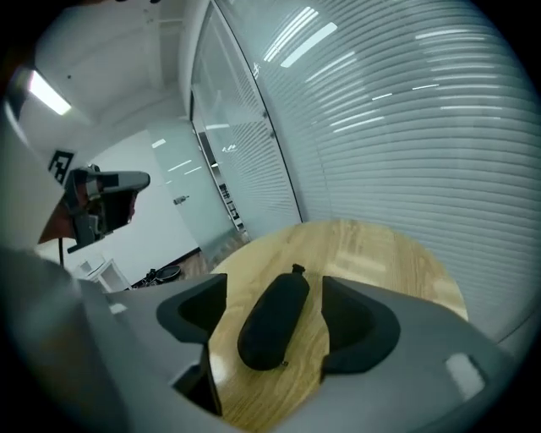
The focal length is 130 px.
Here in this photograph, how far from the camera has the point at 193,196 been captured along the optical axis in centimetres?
200.5

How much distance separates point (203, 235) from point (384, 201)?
2528 mm

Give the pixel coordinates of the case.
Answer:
[272, 326]

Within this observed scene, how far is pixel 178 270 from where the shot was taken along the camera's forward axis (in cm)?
203.8

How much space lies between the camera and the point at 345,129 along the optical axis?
265 millimetres

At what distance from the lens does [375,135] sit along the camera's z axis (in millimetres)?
215

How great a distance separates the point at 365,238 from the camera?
0.315m

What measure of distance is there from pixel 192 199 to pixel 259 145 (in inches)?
76.68

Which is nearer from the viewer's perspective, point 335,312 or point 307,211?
point 335,312

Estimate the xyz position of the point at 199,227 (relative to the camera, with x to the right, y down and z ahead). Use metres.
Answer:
(-1.308, 0.215, 2.149)

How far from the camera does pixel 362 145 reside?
0.827 ft

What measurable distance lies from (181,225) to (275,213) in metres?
2.214

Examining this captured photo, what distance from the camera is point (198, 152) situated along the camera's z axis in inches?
75.03

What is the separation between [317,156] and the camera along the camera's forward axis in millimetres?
377

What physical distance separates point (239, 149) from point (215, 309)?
84.2 cm

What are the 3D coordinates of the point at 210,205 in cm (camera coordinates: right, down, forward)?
(-111.9, -17.1, 218.7)

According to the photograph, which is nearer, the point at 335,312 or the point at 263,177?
the point at 335,312

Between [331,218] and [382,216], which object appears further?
[331,218]
